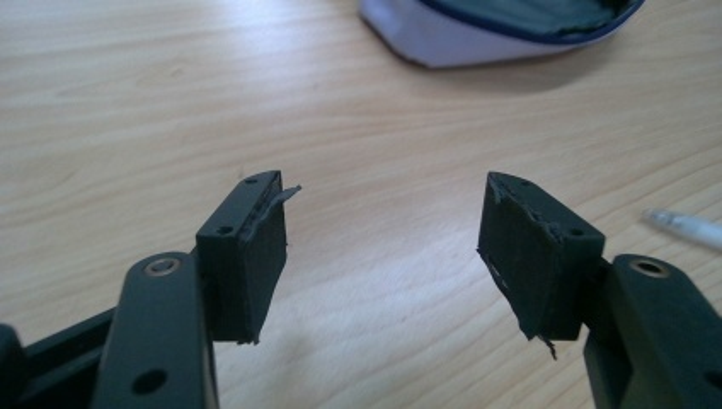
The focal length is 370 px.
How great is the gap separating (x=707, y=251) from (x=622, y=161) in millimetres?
64

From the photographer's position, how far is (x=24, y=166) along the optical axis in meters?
0.173

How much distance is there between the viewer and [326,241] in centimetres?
16.9

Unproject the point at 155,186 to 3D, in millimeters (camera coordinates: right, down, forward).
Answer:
(-98, -9, 175)

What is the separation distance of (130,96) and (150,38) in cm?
5.6

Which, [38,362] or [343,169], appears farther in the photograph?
[343,169]

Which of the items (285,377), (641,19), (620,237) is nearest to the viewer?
(285,377)

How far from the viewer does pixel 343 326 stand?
0.487 feet

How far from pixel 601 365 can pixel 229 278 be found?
7.3 centimetres

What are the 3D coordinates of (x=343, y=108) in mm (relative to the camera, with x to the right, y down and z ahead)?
(-11, -57, 220)

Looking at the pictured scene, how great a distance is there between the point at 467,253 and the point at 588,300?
0.099m

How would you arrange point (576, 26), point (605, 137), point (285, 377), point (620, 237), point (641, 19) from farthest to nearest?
point (641, 19)
point (576, 26)
point (605, 137)
point (620, 237)
point (285, 377)

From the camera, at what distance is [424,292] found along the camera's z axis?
160mm

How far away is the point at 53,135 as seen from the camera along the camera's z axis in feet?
0.607

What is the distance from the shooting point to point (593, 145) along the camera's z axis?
226 millimetres

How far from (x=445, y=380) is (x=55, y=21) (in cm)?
30.9

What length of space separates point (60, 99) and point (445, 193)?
0.699 ft

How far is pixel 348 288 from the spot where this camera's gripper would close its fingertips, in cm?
6.5

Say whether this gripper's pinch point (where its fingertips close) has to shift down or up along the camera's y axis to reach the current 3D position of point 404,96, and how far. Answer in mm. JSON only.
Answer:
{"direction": "up", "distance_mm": 64}

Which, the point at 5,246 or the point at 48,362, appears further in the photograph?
the point at 5,246

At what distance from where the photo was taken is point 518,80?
25.6cm

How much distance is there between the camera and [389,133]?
0.695 feet

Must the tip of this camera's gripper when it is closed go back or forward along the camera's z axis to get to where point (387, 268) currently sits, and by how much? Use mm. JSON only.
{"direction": "forward", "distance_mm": 57}

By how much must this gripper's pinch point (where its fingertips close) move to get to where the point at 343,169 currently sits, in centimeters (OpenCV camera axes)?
(-1.4, -1.4, 8.6)

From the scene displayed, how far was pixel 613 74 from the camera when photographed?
275 mm

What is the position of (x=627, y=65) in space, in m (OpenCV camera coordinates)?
(0.206, -0.108, 0.284)

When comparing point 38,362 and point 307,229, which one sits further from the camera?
point 307,229
